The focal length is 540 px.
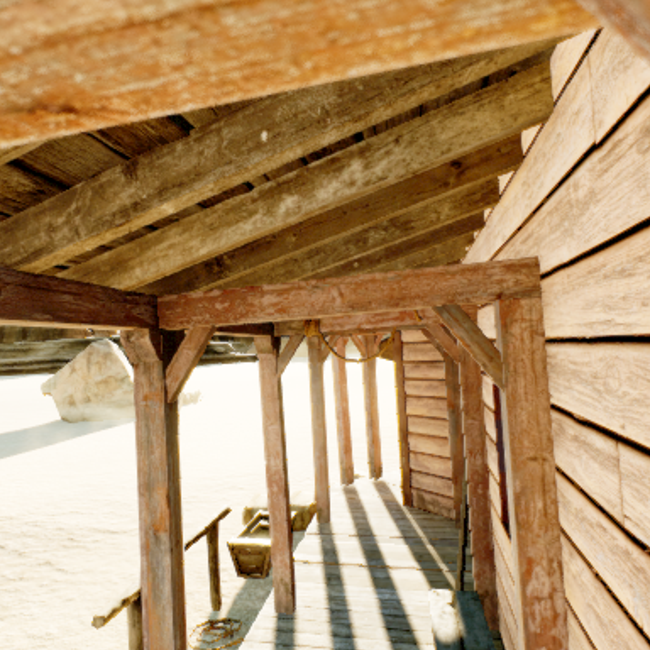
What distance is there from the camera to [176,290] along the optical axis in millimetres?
2903

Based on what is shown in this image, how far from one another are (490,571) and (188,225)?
406cm

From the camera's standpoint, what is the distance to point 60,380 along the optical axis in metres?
25.0

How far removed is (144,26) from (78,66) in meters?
0.05

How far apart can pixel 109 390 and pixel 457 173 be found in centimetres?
2518

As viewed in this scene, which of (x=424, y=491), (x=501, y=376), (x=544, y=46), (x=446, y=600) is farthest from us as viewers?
(x=424, y=491)

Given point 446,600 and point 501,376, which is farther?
point 446,600

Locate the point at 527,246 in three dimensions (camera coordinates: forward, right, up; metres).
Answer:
(2.70, 0.91, 0.36)

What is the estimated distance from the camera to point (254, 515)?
7845 millimetres

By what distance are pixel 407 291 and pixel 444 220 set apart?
1.02 meters

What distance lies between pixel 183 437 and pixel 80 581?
1185 cm

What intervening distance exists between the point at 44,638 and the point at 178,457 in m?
4.13

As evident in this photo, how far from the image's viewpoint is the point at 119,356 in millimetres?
26030

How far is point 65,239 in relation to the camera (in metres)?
1.68

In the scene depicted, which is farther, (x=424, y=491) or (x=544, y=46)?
(x=424, y=491)

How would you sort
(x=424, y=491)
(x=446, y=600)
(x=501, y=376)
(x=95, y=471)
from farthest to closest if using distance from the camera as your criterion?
(x=95, y=471) → (x=424, y=491) → (x=446, y=600) → (x=501, y=376)

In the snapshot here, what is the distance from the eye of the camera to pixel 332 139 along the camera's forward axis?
1631 mm

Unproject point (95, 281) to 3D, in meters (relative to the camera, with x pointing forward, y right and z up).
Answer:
(2.36, -1.06, 0.20)

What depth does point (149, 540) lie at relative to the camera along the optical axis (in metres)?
2.71

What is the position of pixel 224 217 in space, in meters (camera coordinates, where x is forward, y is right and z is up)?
(2.27, -0.44, 0.46)

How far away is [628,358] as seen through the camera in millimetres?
1544

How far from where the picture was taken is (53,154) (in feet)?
4.78
